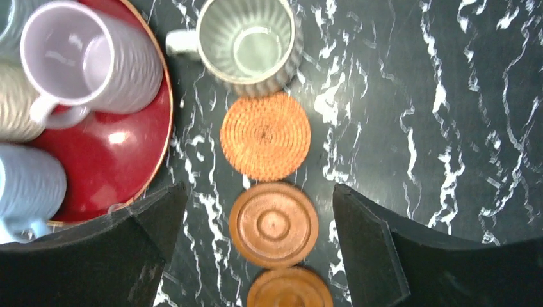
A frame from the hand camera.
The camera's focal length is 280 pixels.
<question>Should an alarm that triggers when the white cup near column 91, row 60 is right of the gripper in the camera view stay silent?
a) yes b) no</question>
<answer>a)</answer>
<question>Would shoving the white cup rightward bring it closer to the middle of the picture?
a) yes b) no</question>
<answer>a)</answer>
